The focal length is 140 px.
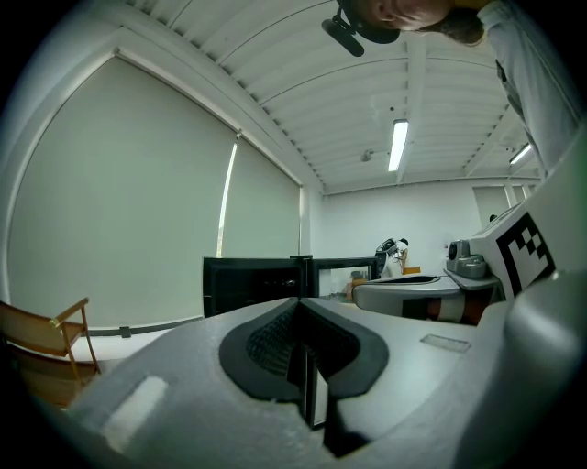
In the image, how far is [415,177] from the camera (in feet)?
8.394

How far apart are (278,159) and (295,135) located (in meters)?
0.496

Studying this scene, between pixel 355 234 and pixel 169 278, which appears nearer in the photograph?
pixel 169 278

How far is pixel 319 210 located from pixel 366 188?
1312 millimetres

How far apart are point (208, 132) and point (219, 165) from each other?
392mm

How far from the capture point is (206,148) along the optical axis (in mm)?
1142

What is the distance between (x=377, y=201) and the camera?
10.244 ft

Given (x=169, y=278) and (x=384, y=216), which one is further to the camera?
(x=384, y=216)

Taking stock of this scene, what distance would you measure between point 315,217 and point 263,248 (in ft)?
5.445

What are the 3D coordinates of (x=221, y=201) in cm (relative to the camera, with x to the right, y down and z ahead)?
(-75.4, -32.3, 132.3)

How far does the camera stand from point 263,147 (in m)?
1.794

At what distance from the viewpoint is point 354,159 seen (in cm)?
243.6

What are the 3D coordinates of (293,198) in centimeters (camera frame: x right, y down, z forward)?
(-0.6, -69.3, 270.2)

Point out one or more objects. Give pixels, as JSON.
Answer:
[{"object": "fridge", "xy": [261, 285]}]

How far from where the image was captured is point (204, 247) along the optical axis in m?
1.148

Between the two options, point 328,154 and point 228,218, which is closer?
point 228,218

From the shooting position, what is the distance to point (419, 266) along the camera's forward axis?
249.7cm

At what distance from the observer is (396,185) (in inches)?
115.52
